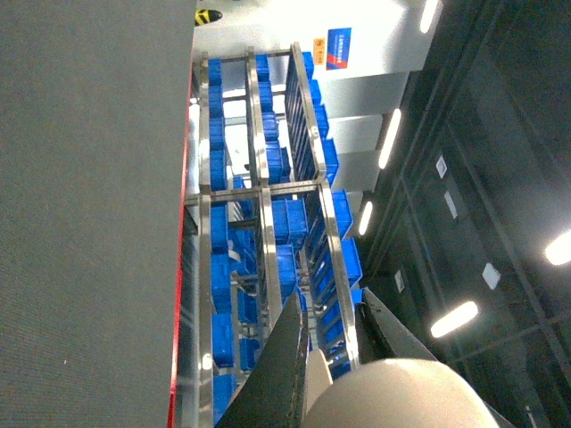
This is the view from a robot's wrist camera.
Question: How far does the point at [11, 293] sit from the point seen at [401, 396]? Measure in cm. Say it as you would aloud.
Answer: Thirty-two centimetres.

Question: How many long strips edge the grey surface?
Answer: One red strip

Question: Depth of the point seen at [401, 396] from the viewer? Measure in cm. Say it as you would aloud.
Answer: Seven centimetres.

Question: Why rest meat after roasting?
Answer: To help it keep its juices

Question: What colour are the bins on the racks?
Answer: The bins are blue.

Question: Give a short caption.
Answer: A tilted view shows tall metal racks of bins beside a flat grey surface.

